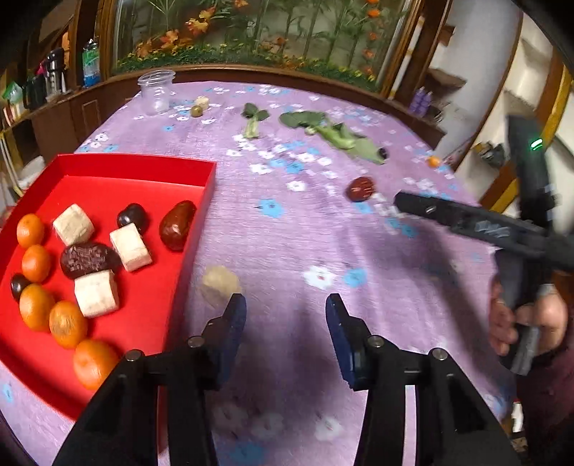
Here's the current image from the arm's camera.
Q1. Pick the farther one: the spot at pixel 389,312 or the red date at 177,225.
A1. The spot at pixel 389,312

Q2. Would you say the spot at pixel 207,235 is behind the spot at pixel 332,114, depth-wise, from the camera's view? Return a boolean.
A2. False

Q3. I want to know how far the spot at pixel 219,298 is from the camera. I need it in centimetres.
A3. 13.5 cm

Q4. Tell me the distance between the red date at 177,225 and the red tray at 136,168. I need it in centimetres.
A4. 11.1 cm

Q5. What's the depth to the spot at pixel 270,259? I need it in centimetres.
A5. 18.2 cm

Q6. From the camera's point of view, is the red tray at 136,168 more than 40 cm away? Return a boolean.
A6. False

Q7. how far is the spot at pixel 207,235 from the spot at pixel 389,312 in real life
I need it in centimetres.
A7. 17.3 cm

